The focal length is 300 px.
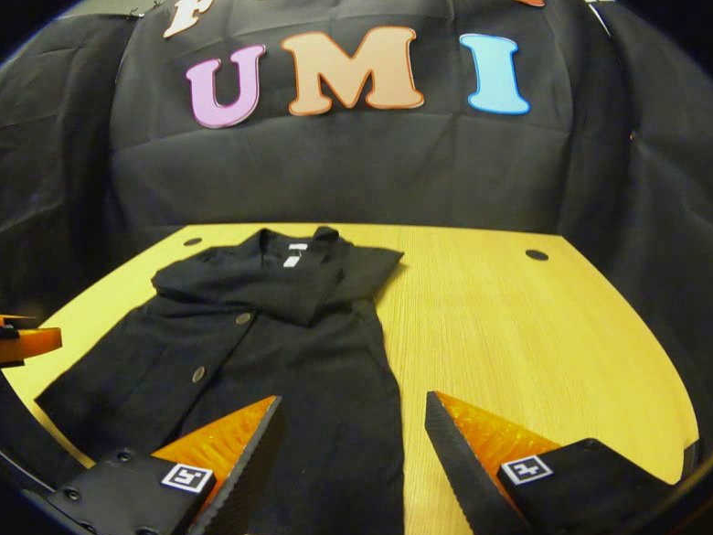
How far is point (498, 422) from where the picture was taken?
102 mm

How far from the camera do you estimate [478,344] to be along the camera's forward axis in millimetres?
343

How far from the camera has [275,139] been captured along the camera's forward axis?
2.570ft

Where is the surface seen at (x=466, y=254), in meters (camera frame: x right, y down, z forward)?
(0.234, -0.036, 0.612)

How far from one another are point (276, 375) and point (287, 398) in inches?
1.51

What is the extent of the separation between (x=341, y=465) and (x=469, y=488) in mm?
170

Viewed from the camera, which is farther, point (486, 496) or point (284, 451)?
point (284, 451)

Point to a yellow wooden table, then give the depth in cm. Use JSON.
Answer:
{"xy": [551, 335], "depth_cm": 34.7}

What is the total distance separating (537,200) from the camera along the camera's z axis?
0.718 m

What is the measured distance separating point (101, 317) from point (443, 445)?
1.957 feet

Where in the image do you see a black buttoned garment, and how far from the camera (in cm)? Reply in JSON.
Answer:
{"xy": [277, 352], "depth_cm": 33.3}

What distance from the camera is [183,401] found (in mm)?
250

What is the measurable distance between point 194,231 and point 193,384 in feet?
2.437

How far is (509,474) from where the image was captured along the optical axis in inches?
2.35

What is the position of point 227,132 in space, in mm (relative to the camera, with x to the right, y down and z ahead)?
(-388, -488, 787)

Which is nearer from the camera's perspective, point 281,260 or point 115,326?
point 115,326

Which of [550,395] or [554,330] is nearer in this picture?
[550,395]

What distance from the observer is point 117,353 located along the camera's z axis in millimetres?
311

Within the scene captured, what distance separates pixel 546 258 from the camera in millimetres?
595
